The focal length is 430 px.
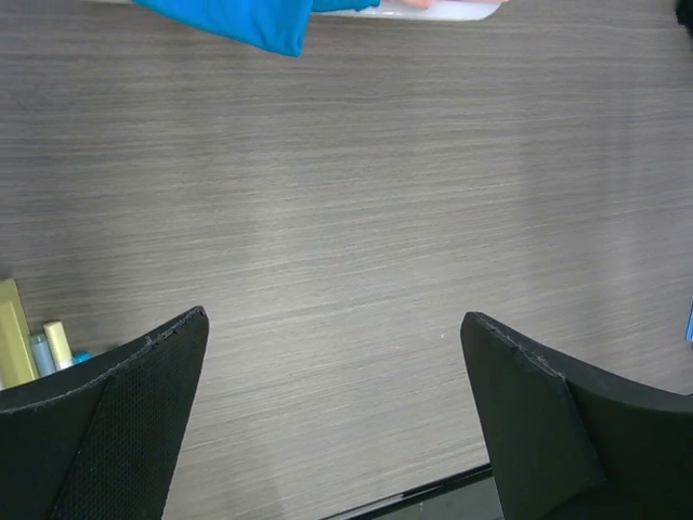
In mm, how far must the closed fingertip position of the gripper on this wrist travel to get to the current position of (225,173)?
258

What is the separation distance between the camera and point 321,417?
430 mm

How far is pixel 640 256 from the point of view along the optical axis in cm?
55.3

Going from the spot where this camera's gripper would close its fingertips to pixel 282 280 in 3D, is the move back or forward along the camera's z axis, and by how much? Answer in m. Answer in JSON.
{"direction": "forward", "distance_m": 0.248}

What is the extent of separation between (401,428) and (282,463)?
0.434 feet

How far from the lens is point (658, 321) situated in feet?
1.913

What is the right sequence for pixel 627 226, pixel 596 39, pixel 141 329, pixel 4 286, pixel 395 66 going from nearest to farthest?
pixel 4 286 → pixel 141 329 → pixel 395 66 → pixel 596 39 → pixel 627 226

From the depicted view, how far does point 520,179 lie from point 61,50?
1.447 feet

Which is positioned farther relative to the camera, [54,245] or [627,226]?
[627,226]

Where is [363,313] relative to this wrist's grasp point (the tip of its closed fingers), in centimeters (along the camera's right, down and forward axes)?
(1.9, 3.3, 28.1)

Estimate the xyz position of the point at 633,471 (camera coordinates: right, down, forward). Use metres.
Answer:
(0.043, 0.032, 0.064)

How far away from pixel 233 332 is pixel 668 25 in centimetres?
61.9

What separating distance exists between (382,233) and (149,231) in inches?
8.37

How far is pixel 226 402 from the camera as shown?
15.58 inches

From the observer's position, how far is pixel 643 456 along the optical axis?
0.061 metres

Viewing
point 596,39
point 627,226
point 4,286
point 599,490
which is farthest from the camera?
point 627,226

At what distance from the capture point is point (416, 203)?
0.432 meters

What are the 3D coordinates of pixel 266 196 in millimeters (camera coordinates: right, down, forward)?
(-72, -59, 382)

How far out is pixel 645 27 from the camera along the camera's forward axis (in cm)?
50.1

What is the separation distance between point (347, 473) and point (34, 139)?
418 millimetres

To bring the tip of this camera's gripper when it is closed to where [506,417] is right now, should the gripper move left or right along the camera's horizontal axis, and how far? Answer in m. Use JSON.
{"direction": "right", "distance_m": 0.045}

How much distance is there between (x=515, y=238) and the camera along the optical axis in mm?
480

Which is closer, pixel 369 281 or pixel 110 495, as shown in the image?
pixel 110 495

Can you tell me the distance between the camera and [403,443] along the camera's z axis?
0.468m

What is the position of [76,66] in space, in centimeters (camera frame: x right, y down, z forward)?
(-20.7, -14.9, 32.0)

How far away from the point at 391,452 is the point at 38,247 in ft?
1.275

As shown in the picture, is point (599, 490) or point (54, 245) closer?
point (599, 490)
